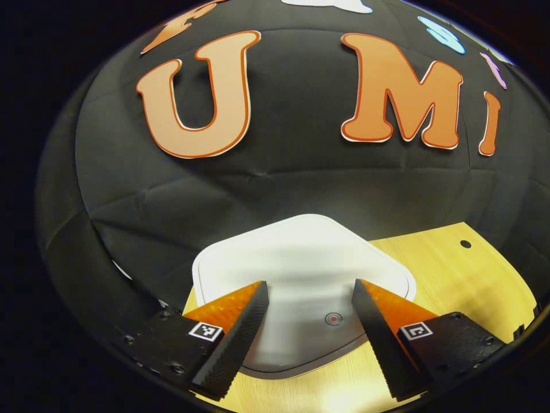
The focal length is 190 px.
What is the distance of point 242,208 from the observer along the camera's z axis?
18.75 inches

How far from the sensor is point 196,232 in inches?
21.01

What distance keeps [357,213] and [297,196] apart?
7.20 inches

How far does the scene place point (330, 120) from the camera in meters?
0.309

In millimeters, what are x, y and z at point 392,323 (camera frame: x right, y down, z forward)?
(62, 75, 67)

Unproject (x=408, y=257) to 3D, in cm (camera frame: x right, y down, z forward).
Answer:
(44.5, 19.8, 48.1)

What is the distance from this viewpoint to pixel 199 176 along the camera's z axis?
416 millimetres

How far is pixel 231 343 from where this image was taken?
6.7 cm

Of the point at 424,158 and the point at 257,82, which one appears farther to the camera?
the point at 424,158

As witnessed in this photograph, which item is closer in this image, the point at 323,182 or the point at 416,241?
the point at 323,182

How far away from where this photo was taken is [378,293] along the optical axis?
10.7 centimetres

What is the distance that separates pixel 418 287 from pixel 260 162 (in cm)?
58.2

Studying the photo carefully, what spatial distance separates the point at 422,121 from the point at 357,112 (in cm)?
17.2

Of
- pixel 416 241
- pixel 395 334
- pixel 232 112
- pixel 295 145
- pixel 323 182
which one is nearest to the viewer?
pixel 395 334

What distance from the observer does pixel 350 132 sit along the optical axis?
31.7cm

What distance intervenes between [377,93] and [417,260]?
582 mm

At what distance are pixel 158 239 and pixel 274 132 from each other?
0.519m

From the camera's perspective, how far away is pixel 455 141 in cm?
28.1

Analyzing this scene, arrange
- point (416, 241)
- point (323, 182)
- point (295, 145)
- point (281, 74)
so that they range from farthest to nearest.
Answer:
point (416, 241) > point (323, 182) > point (295, 145) > point (281, 74)

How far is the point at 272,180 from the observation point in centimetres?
41.2

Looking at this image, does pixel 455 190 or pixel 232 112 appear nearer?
pixel 232 112

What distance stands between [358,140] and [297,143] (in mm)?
128

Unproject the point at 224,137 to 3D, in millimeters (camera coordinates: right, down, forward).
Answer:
(-106, -156, 340)
